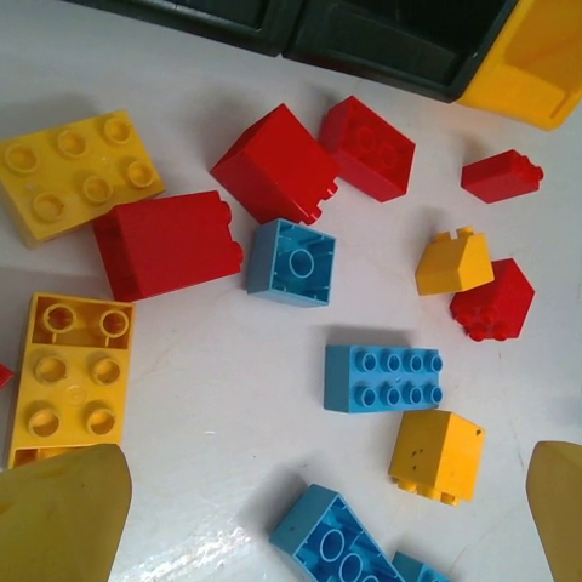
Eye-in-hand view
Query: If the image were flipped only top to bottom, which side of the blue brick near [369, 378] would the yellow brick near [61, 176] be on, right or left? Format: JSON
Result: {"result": "left"}
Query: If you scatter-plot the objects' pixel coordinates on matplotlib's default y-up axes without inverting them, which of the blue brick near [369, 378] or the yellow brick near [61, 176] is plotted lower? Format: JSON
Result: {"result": "the yellow brick"}
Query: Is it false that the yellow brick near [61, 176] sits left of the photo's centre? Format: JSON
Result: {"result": "no"}
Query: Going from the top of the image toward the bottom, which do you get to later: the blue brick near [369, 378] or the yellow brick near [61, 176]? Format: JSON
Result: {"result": "the blue brick"}
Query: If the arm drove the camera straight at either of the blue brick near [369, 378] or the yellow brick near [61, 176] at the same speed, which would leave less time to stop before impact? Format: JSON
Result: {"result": "the yellow brick"}
